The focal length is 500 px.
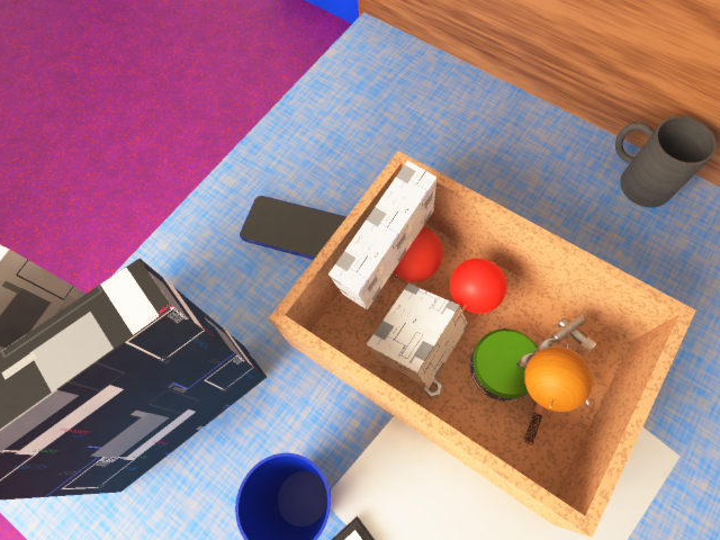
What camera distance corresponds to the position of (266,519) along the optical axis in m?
0.534

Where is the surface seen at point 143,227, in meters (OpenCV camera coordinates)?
(-0.733, -0.143, 1.722)

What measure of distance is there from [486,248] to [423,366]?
0.195 m

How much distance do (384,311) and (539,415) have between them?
0.231 metres

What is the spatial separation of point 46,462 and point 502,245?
52.4 centimetres

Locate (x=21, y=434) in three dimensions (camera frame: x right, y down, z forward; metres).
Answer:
(-0.245, 0.120, 0.372)

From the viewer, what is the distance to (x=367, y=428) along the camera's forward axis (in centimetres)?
61.2

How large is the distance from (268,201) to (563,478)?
531 mm

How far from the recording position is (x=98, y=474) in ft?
1.701

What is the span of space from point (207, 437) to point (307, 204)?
343 mm

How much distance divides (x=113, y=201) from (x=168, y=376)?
1.518 m

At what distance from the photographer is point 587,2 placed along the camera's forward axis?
61.4cm

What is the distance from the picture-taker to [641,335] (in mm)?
598

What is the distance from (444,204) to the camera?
0.631 meters

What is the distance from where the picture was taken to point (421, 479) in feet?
1.918

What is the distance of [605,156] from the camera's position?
0.735 metres

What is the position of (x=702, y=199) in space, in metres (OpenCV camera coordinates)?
(0.495, -0.102, 0.698)

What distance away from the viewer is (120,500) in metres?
0.601
